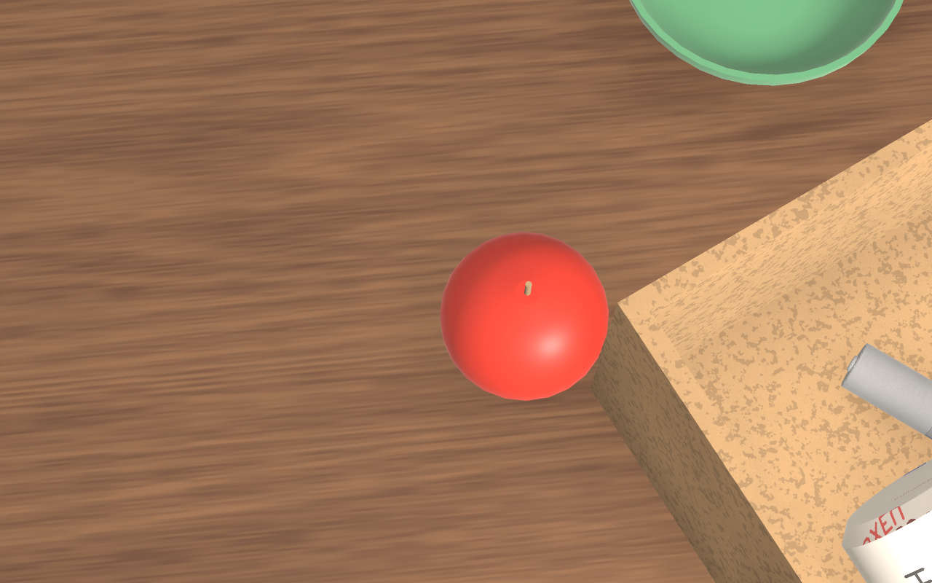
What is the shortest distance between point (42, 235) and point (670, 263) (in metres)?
0.272

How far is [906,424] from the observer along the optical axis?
68.6 centimetres

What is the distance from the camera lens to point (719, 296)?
634 millimetres

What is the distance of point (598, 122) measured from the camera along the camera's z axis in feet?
2.425

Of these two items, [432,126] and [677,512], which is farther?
[432,126]

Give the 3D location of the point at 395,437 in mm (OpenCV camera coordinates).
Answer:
(-29, 61, 694)

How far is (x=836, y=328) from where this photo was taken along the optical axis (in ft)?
2.320

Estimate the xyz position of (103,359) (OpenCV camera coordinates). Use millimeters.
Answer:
(-154, 29, 703)

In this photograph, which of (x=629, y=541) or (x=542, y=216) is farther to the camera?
(x=542, y=216)

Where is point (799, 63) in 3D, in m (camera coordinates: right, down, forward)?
(0.148, -0.101, 0.736)

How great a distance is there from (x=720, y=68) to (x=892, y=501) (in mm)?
200

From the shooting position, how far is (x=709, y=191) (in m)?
0.729

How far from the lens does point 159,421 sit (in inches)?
27.37

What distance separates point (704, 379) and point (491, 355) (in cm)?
10.4

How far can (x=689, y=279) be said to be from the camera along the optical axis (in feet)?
1.936

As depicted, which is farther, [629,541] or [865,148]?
[865,148]

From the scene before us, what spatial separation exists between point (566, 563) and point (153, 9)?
0.311 meters

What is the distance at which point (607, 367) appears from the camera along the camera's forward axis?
652 millimetres

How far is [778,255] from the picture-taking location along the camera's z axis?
628mm

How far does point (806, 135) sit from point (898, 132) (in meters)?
0.041

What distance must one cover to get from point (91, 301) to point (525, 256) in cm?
19.3
